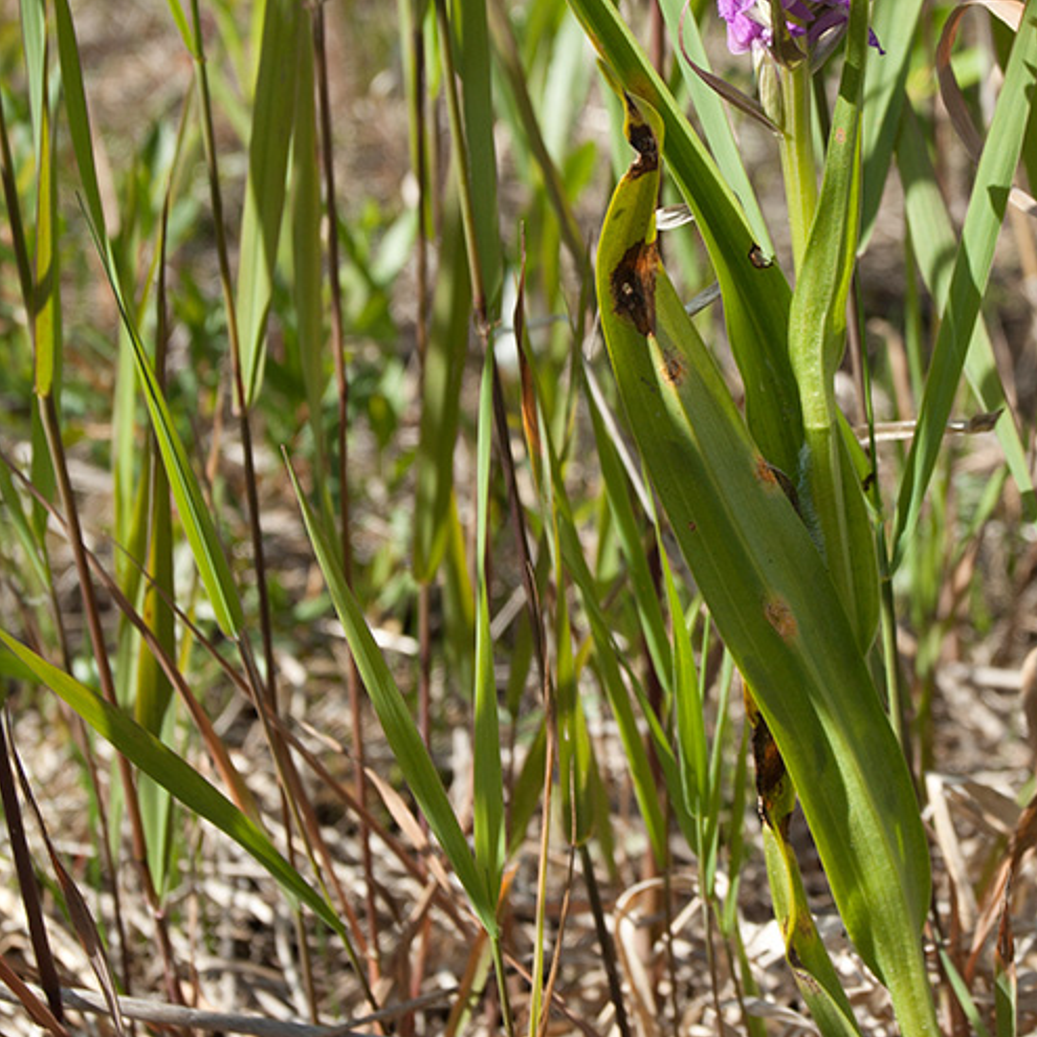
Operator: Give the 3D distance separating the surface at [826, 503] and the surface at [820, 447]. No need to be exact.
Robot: 1 cm.
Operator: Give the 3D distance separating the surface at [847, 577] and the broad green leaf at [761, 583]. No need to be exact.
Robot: 2 cm.
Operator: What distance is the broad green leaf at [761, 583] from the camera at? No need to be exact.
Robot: 40 cm.
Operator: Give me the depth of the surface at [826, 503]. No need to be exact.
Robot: 41 cm.
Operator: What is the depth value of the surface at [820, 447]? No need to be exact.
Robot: 40 cm.
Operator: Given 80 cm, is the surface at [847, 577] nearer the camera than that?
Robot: Yes.
